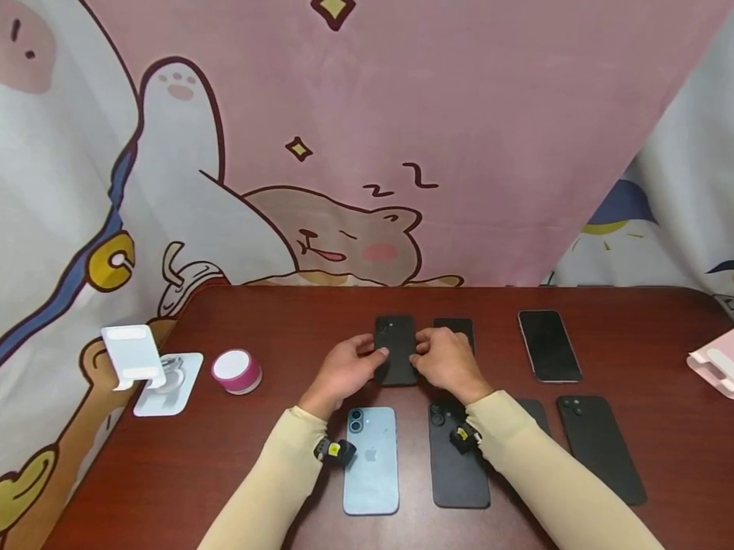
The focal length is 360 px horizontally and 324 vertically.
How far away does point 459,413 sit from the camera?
522mm

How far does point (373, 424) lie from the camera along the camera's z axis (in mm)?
529

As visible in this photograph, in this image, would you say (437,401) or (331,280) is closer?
(437,401)

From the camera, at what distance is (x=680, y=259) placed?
22.93 inches

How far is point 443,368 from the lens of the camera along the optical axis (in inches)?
18.97

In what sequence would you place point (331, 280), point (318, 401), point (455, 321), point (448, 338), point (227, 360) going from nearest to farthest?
point (318, 401), point (448, 338), point (227, 360), point (455, 321), point (331, 280)

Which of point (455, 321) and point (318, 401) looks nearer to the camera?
point (318, 401)

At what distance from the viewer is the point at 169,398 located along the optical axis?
0.606 m

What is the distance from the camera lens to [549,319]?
24.67 inches

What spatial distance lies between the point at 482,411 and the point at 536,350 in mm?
224

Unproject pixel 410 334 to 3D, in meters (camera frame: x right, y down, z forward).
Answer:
(0.076, 0.115, 0.626)

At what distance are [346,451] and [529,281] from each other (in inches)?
18.43

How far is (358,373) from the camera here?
480 mm

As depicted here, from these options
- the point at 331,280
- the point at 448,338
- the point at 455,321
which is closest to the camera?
the point at 448,338

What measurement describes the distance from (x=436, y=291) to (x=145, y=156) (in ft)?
1.756

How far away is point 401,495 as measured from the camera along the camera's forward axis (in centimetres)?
46.3

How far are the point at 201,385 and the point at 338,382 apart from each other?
0.937 feet

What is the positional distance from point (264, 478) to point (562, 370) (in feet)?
1.495

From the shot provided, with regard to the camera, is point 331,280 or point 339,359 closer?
point 339,359

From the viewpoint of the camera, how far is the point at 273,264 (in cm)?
72.4

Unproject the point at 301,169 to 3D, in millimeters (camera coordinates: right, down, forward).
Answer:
(-93, -165, 520)

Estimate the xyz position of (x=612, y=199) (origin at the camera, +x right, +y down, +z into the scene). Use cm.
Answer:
(37.8, -13.0, 54.7)

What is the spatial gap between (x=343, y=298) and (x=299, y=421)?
0.328 m
